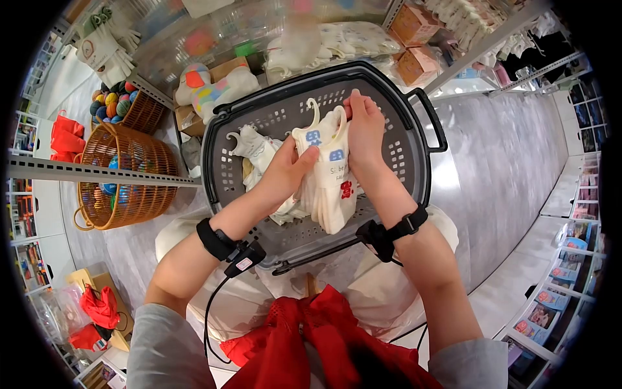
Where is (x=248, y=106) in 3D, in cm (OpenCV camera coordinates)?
(-13.5, -17.9, 39.1)

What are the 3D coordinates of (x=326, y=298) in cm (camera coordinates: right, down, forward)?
(3.1, 23.1, 37.7)

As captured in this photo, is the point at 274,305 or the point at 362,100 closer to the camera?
the point at 362,100

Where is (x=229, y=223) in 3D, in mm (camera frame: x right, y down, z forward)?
(-107, 45, 244)

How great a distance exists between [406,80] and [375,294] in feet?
2.568

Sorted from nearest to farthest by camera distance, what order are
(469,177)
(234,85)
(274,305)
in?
(274,305), (234,85), (469,177)

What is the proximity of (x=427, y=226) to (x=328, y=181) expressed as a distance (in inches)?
6.05

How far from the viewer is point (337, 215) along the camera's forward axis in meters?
0.281

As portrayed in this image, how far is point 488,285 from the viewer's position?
29.00 inches

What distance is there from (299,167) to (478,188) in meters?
1.100

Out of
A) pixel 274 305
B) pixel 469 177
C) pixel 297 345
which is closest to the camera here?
pixel 297 345

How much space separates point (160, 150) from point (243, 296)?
49.7cm

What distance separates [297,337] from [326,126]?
34.1 centimetres

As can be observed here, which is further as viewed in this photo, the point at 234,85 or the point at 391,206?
the point at 234,85

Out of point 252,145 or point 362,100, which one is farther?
point 252,145

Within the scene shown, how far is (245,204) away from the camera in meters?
0.247

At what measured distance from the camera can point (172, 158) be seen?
20.92 inches

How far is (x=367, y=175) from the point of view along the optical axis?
0.250m

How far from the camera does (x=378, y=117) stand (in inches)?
9.95

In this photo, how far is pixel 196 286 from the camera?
222mm

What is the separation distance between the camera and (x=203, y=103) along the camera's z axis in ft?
1.375

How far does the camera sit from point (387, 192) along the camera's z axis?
247mm

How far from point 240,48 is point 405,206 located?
70.0 centimetres
